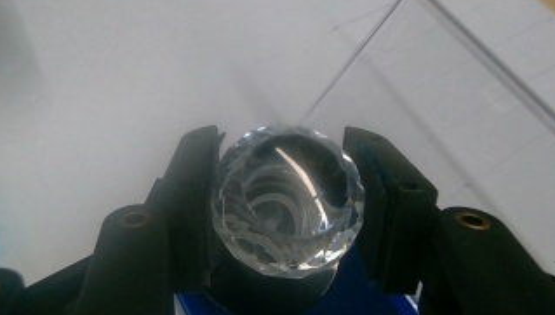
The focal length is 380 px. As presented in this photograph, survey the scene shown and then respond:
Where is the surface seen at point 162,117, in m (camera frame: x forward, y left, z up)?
(0.196, 0.061, 0.021)

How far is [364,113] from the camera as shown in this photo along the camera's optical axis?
217mm

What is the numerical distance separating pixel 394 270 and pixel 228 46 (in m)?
0.174

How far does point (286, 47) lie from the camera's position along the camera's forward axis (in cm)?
22.8

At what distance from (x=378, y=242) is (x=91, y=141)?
155 mm

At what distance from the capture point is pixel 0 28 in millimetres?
202

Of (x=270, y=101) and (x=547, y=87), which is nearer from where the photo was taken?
(x=270, y=101)

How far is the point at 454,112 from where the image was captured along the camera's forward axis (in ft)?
0.744

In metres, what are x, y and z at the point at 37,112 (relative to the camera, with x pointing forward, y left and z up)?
(0.186, 0.124, 0.023)

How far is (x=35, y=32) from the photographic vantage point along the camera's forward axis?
0.673 feet

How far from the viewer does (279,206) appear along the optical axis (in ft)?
0.292

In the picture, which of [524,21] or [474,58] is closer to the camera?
[474,58]

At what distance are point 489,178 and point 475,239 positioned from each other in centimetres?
16.4

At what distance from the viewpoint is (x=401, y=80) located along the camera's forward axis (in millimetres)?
231

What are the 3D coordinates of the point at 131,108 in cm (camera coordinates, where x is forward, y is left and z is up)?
(19.5, 7.8, 2.6)

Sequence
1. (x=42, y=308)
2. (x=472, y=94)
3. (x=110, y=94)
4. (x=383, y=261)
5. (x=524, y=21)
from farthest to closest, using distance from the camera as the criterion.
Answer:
(x=524, y=21), (x=472, y=94), (x=110, y=94), (x=383, y=261), (x=42, y=308)

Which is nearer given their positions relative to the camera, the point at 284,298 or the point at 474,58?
the point at 284,298

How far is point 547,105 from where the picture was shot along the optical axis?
0.788 ft

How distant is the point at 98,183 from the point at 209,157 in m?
0.112

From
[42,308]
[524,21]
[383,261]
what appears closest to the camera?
[42,308]

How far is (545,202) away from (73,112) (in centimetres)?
25.3

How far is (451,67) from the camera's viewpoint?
9.52 inches
